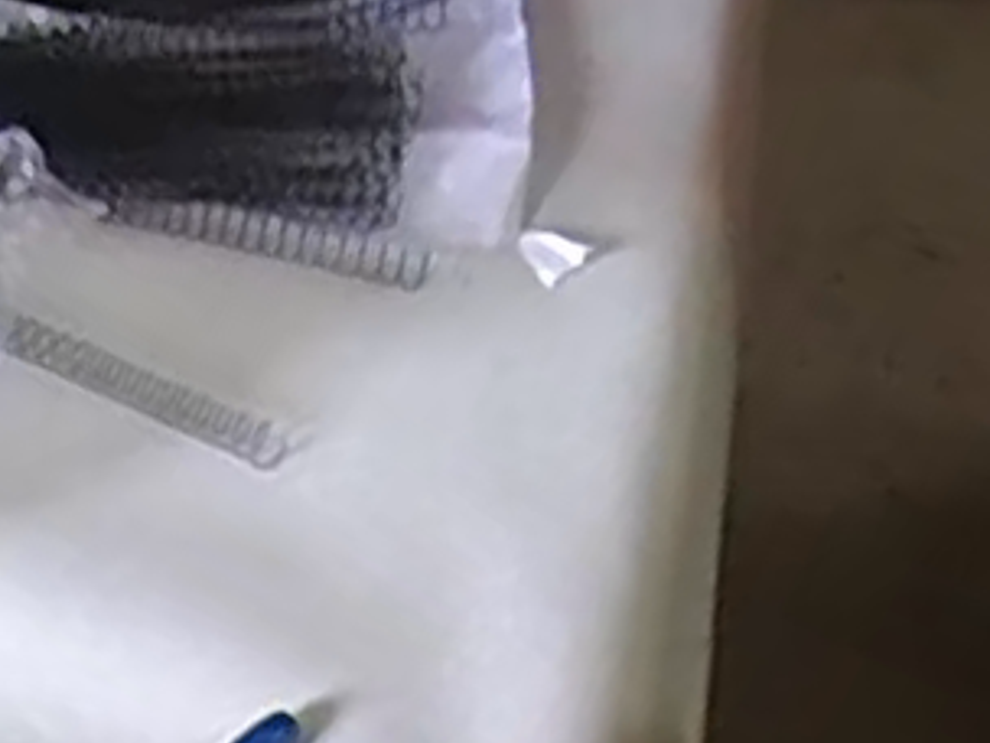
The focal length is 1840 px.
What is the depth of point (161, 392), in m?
0.516
